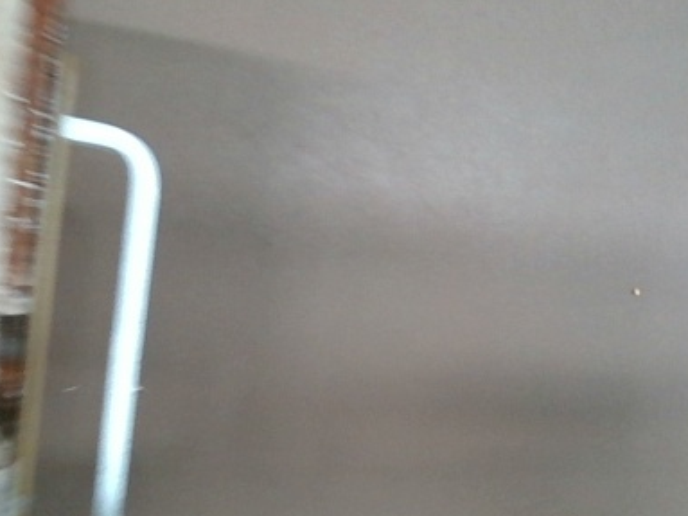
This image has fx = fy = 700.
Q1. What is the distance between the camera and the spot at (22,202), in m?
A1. 0.192 m.

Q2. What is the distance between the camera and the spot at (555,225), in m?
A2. 0.435 m.

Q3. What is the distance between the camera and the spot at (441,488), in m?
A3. 0.418 m.

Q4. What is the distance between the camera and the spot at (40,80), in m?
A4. 0.189 m.

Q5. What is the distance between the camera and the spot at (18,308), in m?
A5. 0.196 m.

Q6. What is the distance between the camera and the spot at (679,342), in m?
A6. 0.461 m.

